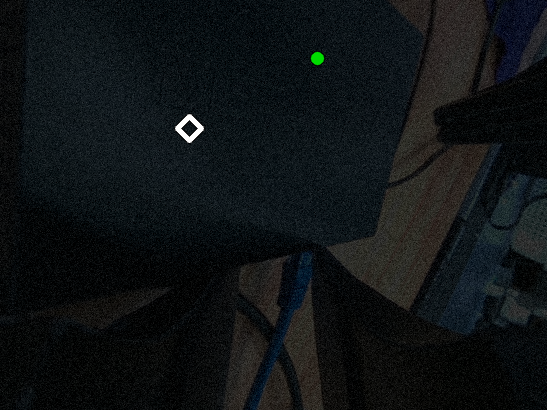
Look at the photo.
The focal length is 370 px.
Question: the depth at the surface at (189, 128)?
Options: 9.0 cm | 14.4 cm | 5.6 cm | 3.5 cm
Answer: 9.0 cm

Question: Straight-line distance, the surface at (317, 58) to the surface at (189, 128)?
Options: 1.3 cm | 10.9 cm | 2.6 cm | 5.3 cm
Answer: 5.3 cm

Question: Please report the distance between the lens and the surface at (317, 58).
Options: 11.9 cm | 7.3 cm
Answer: 11.9 cm

